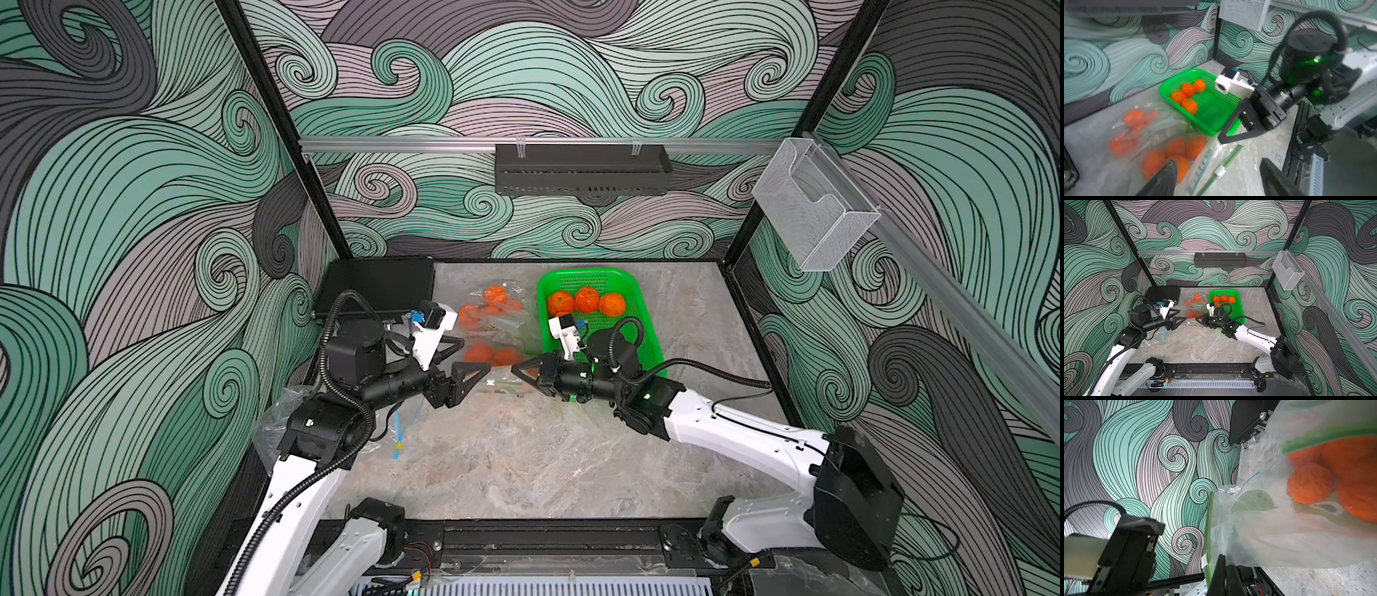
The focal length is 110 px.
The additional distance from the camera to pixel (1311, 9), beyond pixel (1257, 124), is 31.2cm.
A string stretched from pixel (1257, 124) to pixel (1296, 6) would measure 64.3cm.
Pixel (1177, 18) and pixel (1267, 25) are 51.2cm apart.
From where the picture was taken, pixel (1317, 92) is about 21.2cm away.
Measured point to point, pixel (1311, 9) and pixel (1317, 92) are 52.7cm apart.
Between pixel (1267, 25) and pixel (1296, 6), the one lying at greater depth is pixel (1267, 25).
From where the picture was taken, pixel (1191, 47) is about 74.2cm away.
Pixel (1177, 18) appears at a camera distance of 58.3cm.
